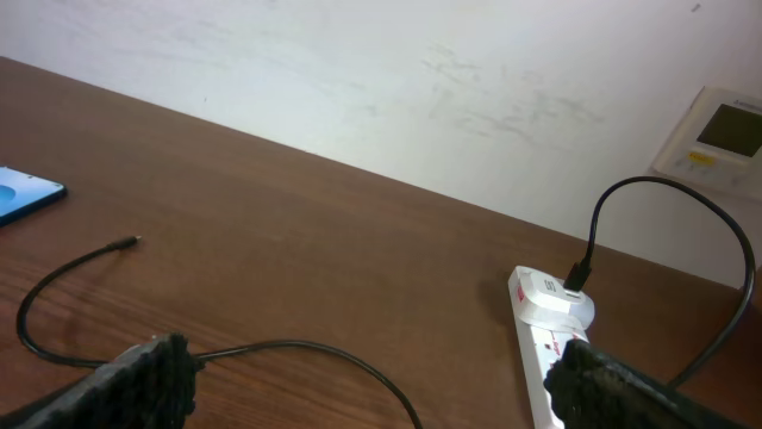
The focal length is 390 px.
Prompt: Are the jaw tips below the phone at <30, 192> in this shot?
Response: yes

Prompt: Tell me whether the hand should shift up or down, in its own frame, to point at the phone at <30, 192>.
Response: down

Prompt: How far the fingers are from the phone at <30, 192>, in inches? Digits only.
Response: 16.7

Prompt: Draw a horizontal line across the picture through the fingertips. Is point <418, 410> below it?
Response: yes

